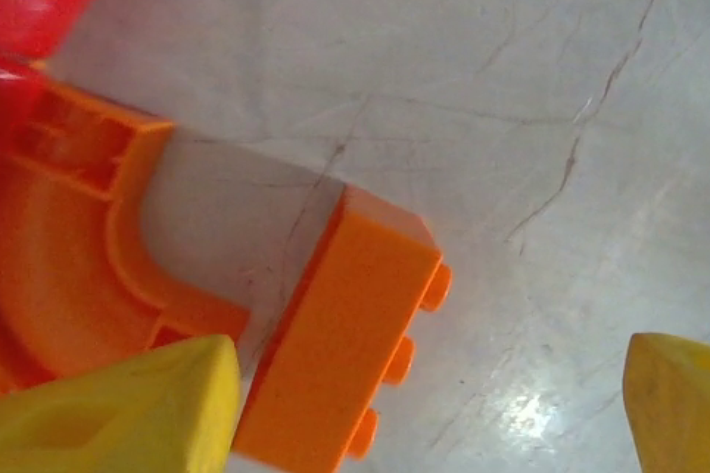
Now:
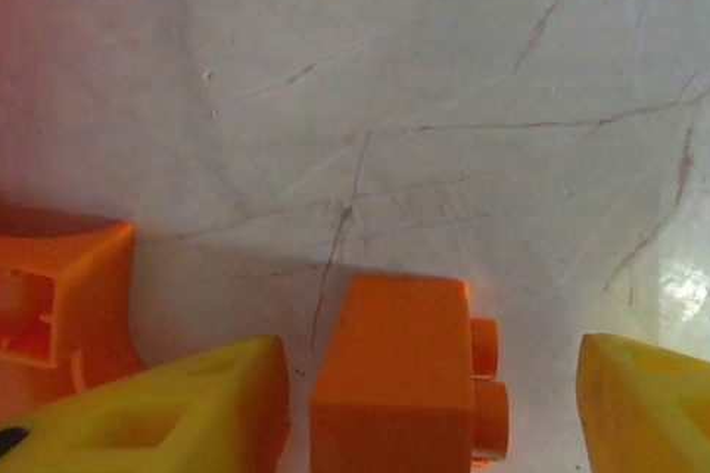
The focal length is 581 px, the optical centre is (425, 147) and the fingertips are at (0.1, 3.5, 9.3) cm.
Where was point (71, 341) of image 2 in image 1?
[122, 187]
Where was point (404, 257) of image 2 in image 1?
[373, 189]
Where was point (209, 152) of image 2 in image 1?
[250, 82]
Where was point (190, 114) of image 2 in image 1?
[246, 52]
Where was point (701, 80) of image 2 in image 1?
[588, 109]
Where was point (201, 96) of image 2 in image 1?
[258, 41]
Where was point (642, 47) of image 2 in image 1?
[556, 80]
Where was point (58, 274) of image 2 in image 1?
[138, 127]
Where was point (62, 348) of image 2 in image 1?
[118, 188]
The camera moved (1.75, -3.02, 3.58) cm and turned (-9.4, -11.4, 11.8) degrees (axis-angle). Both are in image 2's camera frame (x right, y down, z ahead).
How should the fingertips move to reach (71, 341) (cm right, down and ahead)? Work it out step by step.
Match in image 1: (122, 187)
Lens distortion: small
Without the rotation = (122, 187) rotated by (9.4, 11.4, -11.8) degrees = (261, 137)
Shift in y = 137 − 341 = -204 px
Pixels from centre = 137 − 147 = -10 px
Depth = (focal length × move down − pixels from centre × move ahead) ÷ shift = (581 × (-3.02) − (-10) × 3.58) ÷ (-204) = (-1754.62 − (-35.8)) ÷ (-204) = -1718.82 ÷ (-204) = 8.4 cm
Right of the camera = (x − centre x) × depth ÷ focal length = (71 − 425) × 8.4 ÷ 581 = -5.1 cm
Down from the camera = (y − centre y) × depth ÷ focal length = (341 − 147) × 8.4 ÷ 581 = 2.8 cm
Offset = (right, down, depth) − fingertips = (-5.1, 2.8, 8.4) − (0.1, 3.5, 9.3) = (-5.2, -0.7, -0.9) cm
Is that point where the fingertips would close? no
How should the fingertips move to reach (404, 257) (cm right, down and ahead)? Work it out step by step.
Match in image 1: (373, 189)
Lens distortion: small
Without the rotation = (373, 189) rotated by (9.4, 11.4, -11.8) degrees = (488, 92)
Shift in y = 92 − 257 = -165 px
Pixels from centre = 92 − 147 = -55 px
Depth = (focal length × move down − pixels from centre × move ahead) ÷ shift = (581 × (-3.02) − (-55) × 3.58) ÷ (-165) = (-1754.62 − (-196.9)) ÷ (-165) = -1557.72 ÷ (-165) = 9.4 cm
Right of the camera = (x − centre x) × depth ÷ focal length = (404 − 425) × 9.4 ÷ 581 = -0.3 cm
Down from the camera = (y − centre y) × depth ÷ focal length = (257 − 147) × 9.4 ÷ 581 = 1.8 cm
Offset = (right, down, depth) − fingertips = (-0.3, 1.8, 9.4) − (0.1, 3.5, 9.3) = (-0.4, -1.7, 0.1) cm
Is that point where the fingertips would close? maybe
